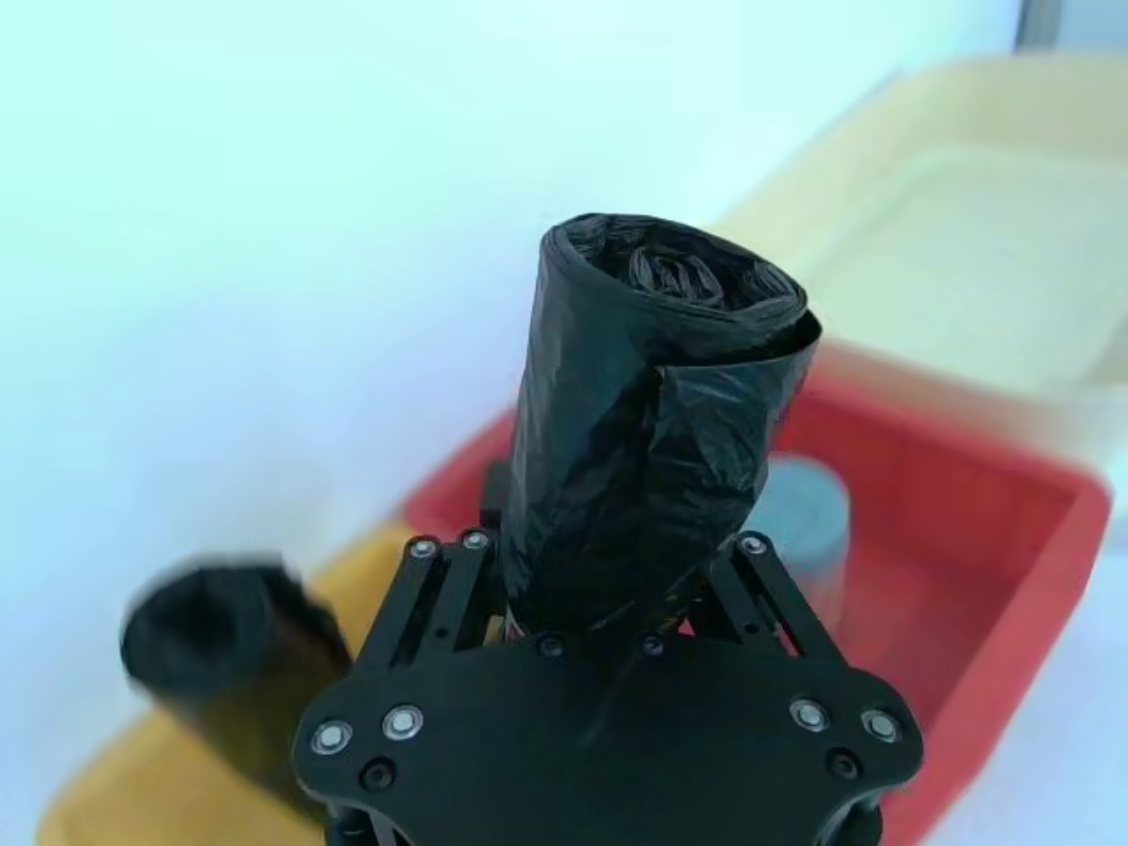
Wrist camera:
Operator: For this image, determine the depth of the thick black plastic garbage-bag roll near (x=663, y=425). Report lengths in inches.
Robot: 4.0 in
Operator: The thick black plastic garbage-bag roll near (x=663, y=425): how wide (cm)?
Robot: 4.1 cm
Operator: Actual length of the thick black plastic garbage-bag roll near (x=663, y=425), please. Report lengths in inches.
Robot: 2.9 in
